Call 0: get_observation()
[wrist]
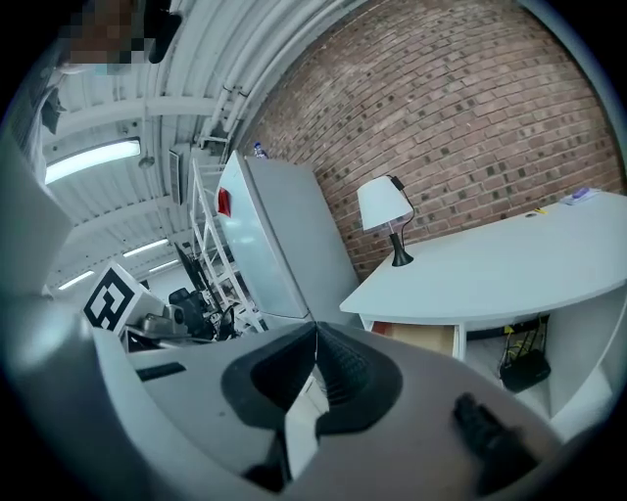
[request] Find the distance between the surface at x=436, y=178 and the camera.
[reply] 0.616 m
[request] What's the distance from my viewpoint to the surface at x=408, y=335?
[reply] 0.460 m
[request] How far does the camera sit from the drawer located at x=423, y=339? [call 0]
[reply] 0.407 m
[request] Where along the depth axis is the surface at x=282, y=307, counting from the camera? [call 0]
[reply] 0.737 m
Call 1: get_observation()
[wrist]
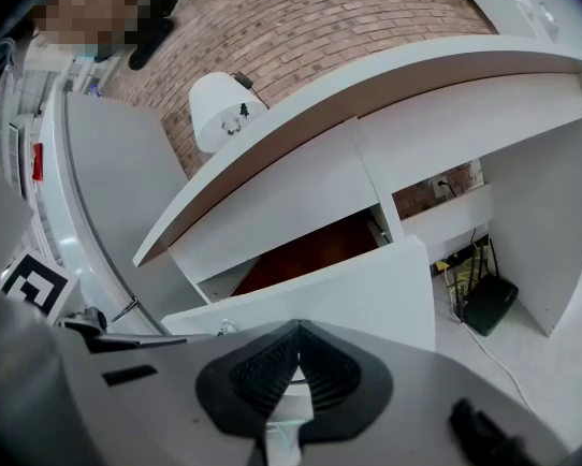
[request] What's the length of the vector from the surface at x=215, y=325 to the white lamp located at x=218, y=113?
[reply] 0.413 m
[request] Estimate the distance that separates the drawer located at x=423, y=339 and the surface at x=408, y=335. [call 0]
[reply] 0.063 m
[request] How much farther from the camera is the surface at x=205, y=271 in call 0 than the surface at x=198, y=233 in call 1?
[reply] 2.044 m
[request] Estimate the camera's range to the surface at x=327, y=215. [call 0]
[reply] 1.008 m
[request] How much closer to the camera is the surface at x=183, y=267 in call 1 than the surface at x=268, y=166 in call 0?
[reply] 0.489 m
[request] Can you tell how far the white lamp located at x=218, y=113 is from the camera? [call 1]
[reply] 0.310 m
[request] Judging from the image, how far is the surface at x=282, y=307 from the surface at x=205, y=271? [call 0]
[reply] 2.328 m
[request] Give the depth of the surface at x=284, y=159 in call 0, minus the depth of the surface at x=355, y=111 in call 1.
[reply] 1.135 m
